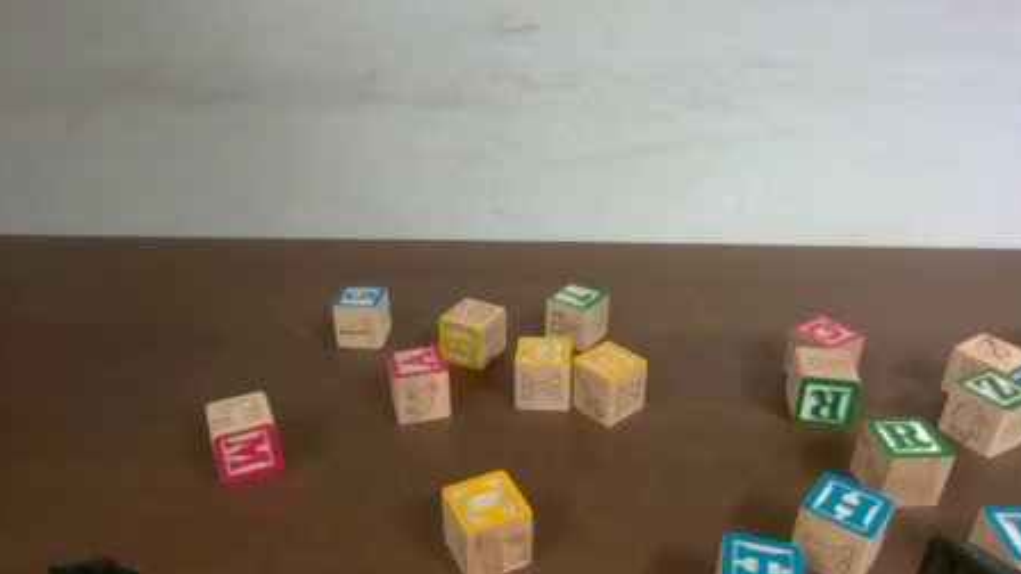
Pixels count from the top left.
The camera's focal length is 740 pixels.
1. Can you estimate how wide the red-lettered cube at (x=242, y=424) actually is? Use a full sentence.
The estimated width of the red-lettered cube at (x=242, y=424) is 3.0 centimetres.
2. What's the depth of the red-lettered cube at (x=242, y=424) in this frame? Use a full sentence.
The camera's distance to the red-lettered cube at (x=242, y=424) comes out to 36.2 centimetres.
